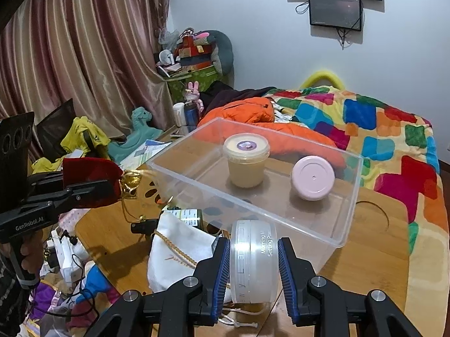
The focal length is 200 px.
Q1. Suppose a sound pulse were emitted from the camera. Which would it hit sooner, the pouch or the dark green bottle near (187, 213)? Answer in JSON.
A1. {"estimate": "the pouch"}

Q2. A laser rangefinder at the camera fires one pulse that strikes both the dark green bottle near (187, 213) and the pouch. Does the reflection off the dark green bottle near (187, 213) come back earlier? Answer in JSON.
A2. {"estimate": "no"}

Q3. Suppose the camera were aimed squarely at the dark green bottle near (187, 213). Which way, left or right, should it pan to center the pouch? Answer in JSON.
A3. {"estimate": "left"}

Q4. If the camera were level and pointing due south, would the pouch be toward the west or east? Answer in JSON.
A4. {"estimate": "east"}

